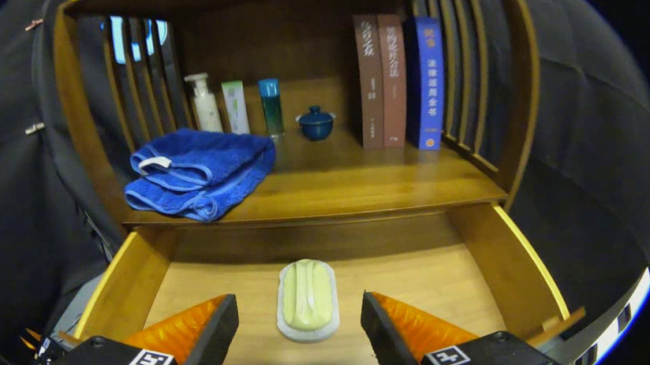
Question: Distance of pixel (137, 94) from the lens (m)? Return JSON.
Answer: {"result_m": 0.317}

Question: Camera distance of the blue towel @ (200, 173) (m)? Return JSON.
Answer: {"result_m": 0.284}

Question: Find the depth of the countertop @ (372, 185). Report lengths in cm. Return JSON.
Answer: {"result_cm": 32.7}

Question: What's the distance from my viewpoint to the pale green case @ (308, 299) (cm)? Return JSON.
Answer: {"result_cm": 26.1}

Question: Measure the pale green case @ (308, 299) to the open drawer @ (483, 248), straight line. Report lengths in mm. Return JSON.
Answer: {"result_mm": 255}

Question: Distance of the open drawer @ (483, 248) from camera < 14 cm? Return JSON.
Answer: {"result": false}

